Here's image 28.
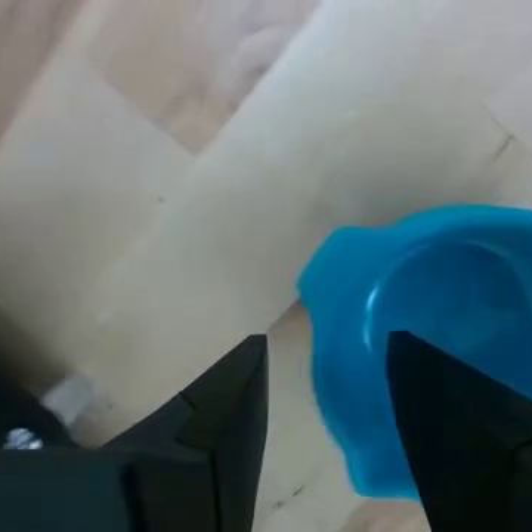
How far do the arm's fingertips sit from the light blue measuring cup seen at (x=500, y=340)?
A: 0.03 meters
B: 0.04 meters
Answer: B: 0.04 meters
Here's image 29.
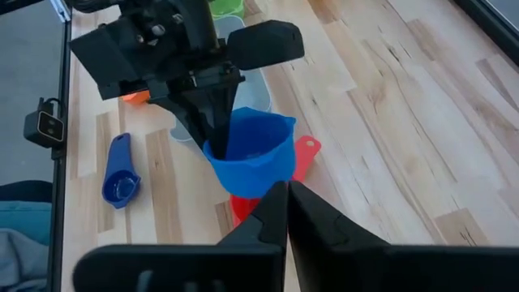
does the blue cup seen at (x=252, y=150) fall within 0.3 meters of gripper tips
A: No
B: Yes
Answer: B: Yes
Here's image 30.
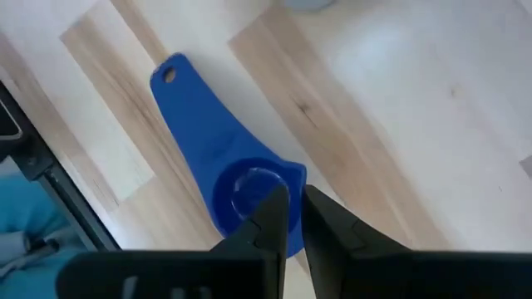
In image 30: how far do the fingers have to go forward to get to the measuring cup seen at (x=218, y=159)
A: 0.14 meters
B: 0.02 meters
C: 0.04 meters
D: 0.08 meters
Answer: C: 0.04 meters
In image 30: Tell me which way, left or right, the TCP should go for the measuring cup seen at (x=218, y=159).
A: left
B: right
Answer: A: left
